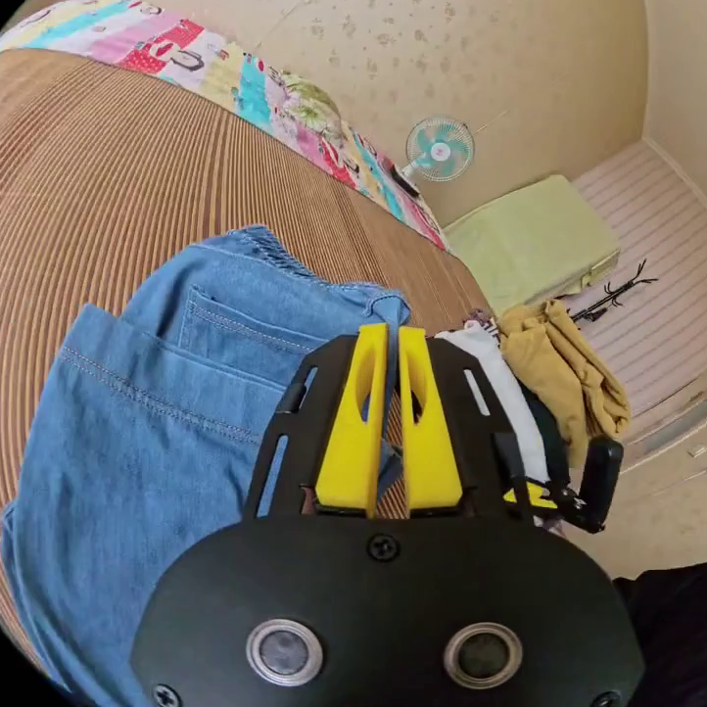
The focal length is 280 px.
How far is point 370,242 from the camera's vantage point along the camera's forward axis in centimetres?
65.5

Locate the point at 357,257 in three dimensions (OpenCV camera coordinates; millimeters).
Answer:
(6, -205, 571)

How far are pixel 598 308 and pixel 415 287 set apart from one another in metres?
2.160

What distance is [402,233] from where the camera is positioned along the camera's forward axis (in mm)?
863

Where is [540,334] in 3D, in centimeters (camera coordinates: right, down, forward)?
(29.4, -2.7, 37.3)

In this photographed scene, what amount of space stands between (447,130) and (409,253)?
0.827m

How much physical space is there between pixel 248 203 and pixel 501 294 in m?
1.948

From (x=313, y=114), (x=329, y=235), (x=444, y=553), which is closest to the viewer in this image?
(x=444, y=553)

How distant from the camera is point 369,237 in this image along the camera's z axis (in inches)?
26.07

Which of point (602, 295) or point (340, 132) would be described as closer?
point (340, 132)

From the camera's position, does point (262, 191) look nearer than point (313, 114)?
Yes

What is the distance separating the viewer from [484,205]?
187.2 centimetres

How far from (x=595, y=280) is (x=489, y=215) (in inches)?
43.65

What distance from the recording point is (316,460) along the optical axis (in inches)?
2.86

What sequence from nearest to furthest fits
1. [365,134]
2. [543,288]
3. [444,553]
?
[444,553] → [365,134] → [543,288]

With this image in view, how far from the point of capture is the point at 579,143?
51.44 inches

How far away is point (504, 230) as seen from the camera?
1.811 metres

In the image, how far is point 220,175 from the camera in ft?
1.149

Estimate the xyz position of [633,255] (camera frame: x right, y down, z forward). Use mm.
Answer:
(2422, -834, 1504)

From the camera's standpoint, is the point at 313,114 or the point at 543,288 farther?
the point at 543,288

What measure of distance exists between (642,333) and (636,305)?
261mm

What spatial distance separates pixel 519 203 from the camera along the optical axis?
68.89 inches

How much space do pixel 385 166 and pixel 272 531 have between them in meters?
1.524
